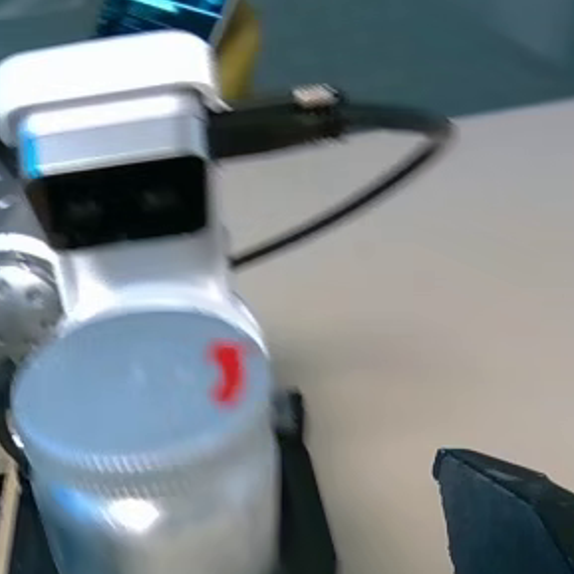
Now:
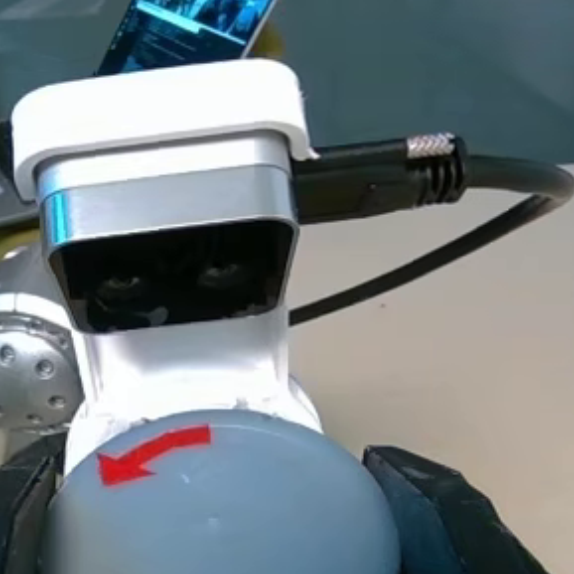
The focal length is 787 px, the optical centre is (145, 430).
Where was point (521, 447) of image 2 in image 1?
[497, 362]
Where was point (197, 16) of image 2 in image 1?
out of view
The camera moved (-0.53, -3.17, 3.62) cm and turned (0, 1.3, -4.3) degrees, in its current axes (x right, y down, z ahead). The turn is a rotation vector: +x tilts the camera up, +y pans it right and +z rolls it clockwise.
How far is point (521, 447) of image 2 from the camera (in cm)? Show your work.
Match in image 1: (497, 362)
Lens distortion: small
Without the rotation = (497, 362) rotated by (0, -1.3, 4.3) degrees = (480, 388)
Disparity in y = 388 − 447 = -59 px
Pixels from centre = 388 − 430 = -42 px
Depth = (focal length × move down − pixels from centre × move ahead) / disparity = (787 × (-3.17) − (-42) × 3.62) / (-59) = (-2494.79 − (-152.04)) / (-59) = -2342.75 / (-59) = 39.7 cm
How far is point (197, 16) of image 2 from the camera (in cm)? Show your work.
Match in image 1: out of view, so can't triangulate
Estimated depth ≈ 53.9 cm
